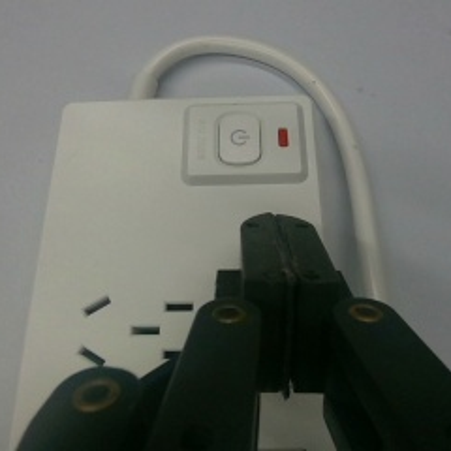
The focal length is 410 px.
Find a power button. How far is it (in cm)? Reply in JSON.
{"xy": [239, 124], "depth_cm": 13.1}
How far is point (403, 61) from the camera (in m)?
0.172
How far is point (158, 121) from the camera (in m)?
0.136
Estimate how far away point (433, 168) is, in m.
0.155
